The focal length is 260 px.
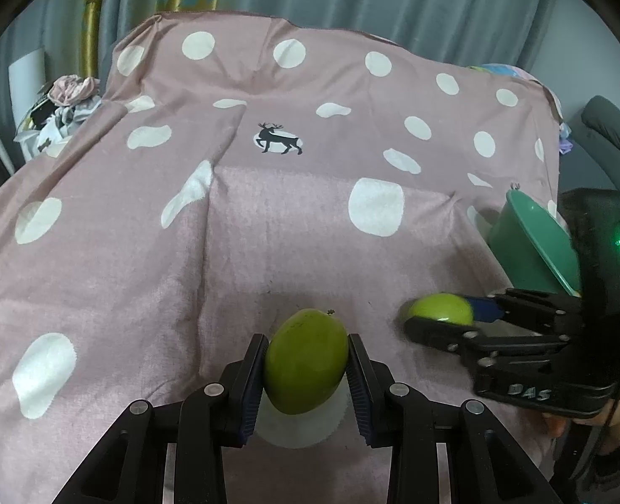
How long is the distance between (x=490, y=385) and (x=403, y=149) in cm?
42.6

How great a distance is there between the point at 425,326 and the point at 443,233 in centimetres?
15.2

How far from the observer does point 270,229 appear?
0.215 meters

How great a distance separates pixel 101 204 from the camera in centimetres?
19.6

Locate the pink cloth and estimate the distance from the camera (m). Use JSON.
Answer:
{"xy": [268, 222], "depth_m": 0.217}

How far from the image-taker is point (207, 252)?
0.575 feet

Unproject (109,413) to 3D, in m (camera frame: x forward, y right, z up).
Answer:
(0.081, -0.102, -0.078)

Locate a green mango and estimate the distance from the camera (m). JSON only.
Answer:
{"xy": [306, 361], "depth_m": 0.090}

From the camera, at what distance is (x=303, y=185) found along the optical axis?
234 mm

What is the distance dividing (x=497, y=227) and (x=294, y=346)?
303mm

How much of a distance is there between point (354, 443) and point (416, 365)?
7.3cm

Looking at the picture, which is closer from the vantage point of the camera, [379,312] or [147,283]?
[147,283]

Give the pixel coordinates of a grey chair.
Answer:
[612,129]

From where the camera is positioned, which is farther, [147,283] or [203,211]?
[203,211]

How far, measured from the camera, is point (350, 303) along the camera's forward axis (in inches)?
7.43

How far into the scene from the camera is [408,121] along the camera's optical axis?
498mm

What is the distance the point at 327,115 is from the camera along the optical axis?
443 millimetres

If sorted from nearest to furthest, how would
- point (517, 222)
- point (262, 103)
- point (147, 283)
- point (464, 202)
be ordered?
point (147, 283) → point (517, 222) → point (464, 202) → point (262, 103)

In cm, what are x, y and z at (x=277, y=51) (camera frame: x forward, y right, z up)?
(40.9, -6.3, 41.1)

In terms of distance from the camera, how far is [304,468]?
0.344ft
